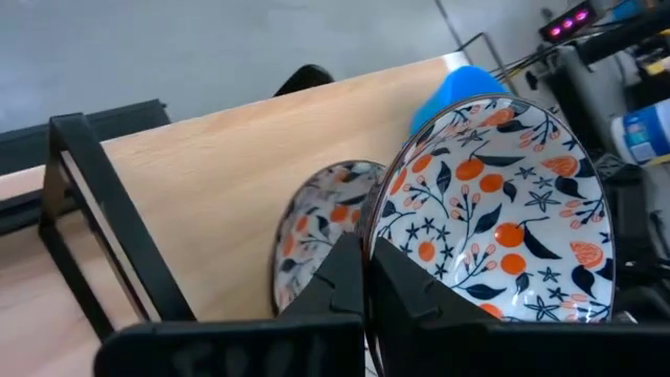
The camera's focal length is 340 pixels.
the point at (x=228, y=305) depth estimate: 178mm.
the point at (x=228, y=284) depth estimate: 182mm.
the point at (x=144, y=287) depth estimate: 141mm.
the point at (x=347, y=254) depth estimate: 88mm.
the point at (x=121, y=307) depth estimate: 279mm.
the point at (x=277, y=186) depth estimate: 215mm.
